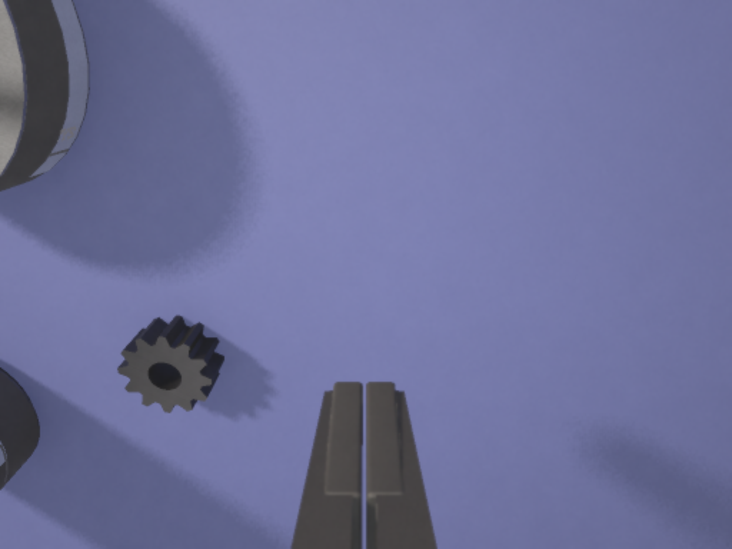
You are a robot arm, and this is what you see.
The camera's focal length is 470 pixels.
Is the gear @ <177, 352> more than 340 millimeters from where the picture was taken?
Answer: nope
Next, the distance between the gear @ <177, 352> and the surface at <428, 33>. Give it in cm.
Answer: The distance of the gear @ <177, 352> from the surface at <428, 33> is about 12.8 centimeters.
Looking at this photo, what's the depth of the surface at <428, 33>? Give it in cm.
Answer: Along the camera's viewing axis, the surface at <428, 33> is 12.9 centimeters out.
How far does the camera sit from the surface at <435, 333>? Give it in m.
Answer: The surface at <435, 333> sits 0.170 meters from the camera.
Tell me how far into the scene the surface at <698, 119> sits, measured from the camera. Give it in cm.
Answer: The camera sees the surface at <698, 119> at a depth of 13.6 centimeters.
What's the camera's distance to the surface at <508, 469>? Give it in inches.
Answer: The surface at <508, 469> lies at roughly 7.7 inches from the camera.
